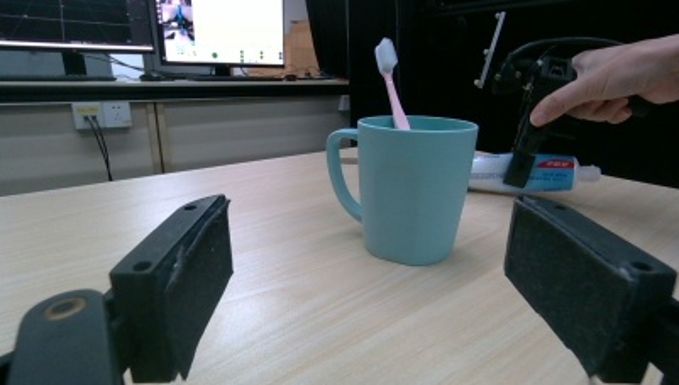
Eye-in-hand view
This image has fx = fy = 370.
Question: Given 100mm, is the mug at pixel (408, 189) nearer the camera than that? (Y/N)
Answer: N.

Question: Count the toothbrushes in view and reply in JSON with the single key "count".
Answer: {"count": 1}

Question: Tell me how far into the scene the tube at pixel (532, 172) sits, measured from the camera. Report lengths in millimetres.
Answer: About 410mm.

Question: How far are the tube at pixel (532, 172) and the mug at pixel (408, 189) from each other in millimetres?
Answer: About 231mm.

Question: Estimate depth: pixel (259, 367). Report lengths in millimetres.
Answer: About 176mm.

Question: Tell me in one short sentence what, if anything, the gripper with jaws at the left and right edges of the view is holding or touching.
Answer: The gripper's jaws are open and it isn't holding anything.

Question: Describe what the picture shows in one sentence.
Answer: A teal mug with a pink and white toothbrush in it stands on a light wooden table between open black gripper jaws, while a hand at the right holds a black device by a toothpaste tube, with monitors in the background.

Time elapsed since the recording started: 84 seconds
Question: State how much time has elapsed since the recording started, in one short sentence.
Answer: 84 seconds have elapsed since the recording started.

